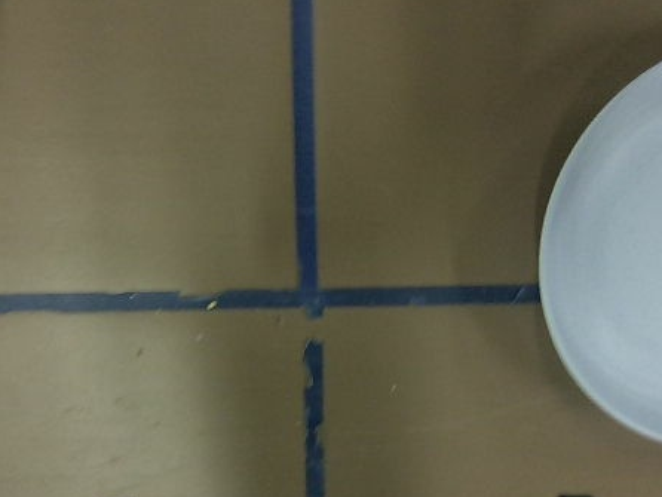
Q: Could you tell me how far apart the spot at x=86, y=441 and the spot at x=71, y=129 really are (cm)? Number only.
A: 15.2
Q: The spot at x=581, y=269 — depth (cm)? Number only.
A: 34.5
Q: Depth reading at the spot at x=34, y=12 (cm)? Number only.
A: 29.9
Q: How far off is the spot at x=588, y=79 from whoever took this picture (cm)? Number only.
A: 33.9
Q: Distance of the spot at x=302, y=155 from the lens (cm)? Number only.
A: 32.5
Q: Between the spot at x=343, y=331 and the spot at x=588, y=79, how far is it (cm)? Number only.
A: 16.8
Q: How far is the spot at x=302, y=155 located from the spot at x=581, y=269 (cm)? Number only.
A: 14.7
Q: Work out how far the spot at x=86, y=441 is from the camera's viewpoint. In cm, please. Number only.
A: 33.3
